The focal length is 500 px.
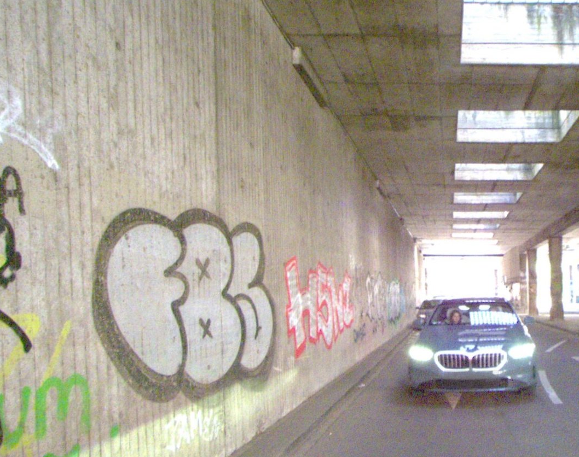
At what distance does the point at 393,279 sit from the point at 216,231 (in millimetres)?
13946

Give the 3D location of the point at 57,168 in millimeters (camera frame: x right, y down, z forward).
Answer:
(-1171, -295, 3369)

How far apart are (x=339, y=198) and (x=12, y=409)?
25.5ft

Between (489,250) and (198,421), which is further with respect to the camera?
(489,250)

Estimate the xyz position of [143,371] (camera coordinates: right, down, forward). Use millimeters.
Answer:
(-944, 1010, 3877)

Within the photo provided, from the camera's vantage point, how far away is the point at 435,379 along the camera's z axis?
6290mm

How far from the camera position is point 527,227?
22.5 meters

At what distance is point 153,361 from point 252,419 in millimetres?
1904

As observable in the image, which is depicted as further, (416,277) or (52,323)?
(416,277)

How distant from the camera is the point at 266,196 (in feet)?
20.8

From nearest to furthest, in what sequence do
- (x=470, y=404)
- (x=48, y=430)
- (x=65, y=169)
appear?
(x=48, y=430) → (x=65, y=169) → (x=470, y=404)

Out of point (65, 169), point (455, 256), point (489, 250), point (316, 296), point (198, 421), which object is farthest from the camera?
point (455, 256)

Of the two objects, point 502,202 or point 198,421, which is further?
point 502,202

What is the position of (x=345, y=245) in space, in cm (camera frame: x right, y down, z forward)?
(118, 33, 1042)

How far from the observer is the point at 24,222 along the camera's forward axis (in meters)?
3.11

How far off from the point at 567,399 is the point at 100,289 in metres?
6.34

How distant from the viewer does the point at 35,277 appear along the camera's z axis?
123 inches

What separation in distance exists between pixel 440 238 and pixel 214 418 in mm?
26331

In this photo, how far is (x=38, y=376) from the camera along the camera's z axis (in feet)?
10.0

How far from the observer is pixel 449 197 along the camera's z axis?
16.3 meters

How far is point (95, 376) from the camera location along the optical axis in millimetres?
3425

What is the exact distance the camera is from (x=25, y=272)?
3.08m

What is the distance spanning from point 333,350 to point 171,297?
5268 mm
